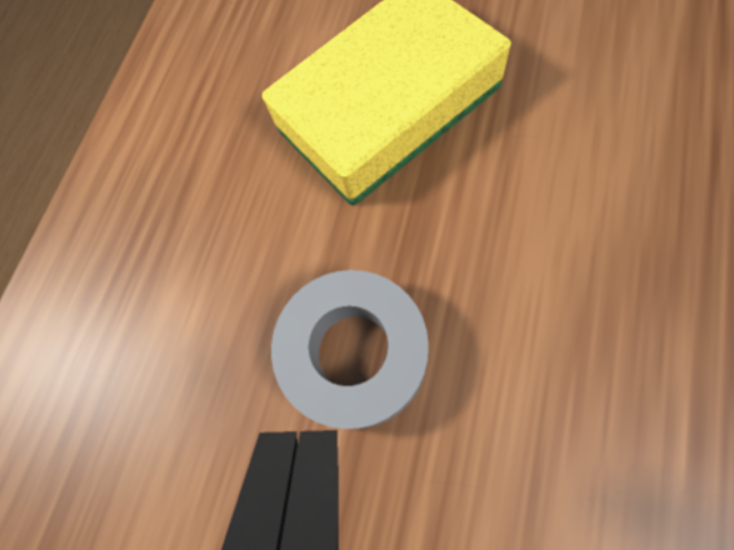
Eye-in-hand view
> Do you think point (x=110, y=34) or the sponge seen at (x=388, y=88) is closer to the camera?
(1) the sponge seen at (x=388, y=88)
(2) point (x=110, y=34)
(1)
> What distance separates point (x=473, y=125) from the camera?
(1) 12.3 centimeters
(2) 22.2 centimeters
(2)
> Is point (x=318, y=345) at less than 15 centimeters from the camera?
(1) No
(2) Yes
(1)
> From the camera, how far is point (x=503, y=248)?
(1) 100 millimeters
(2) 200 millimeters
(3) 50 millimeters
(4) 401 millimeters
(2)
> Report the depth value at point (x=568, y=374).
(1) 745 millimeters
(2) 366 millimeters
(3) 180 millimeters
(3)
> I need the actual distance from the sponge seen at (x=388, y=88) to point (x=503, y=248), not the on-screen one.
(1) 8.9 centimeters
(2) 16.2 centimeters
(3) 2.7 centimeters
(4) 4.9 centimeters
(1)
